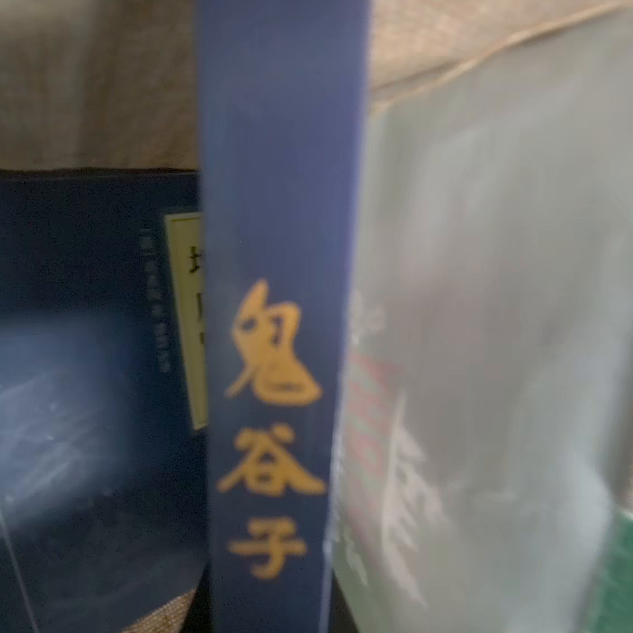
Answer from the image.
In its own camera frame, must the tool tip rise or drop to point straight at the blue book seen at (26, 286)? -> Up
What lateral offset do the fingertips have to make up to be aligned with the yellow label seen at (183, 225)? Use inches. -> Left 1.3 inches
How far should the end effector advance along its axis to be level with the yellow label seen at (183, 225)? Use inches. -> Approximately 3.6 inches
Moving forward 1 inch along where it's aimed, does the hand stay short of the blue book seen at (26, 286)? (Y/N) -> Y
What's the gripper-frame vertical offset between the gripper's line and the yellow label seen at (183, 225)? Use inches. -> Up 2.0 inches
